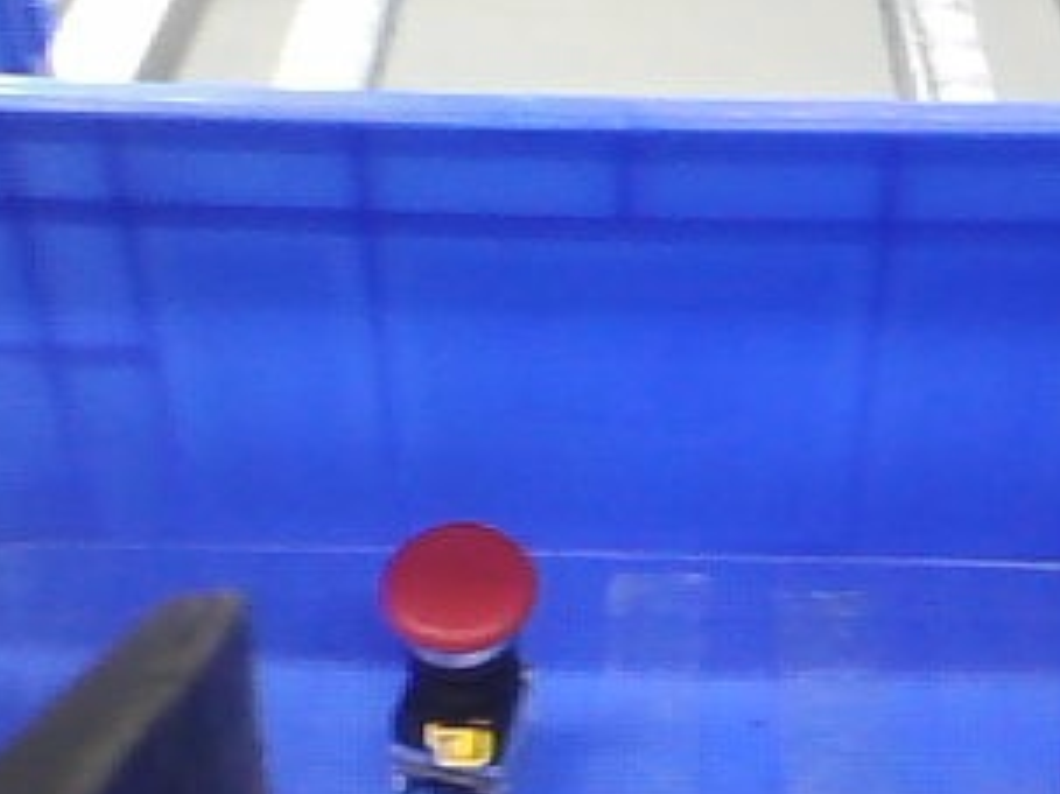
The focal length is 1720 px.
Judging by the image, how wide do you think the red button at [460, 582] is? 3.8 centimetres
